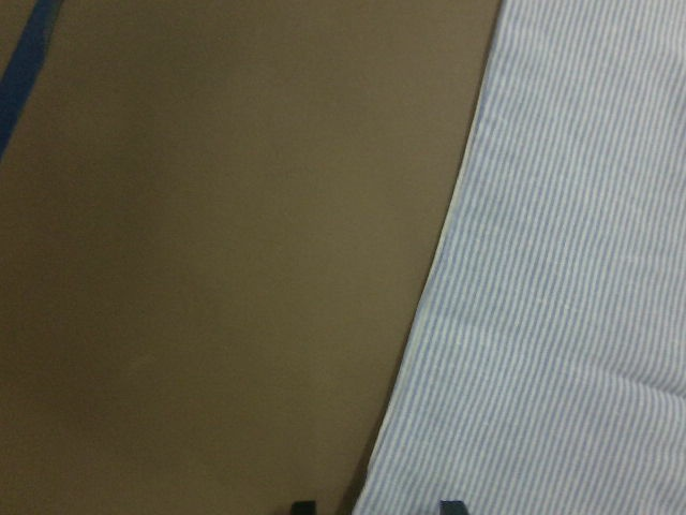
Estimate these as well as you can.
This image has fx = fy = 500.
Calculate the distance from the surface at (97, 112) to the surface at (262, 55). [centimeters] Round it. 6 centimeters
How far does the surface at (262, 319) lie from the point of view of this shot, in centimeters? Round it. 16 centimeters
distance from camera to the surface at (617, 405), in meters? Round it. 0.16 meters
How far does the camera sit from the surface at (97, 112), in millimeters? 158 millimeters
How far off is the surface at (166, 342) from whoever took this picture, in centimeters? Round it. 15 centimeters
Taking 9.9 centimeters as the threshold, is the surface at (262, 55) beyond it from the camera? yes
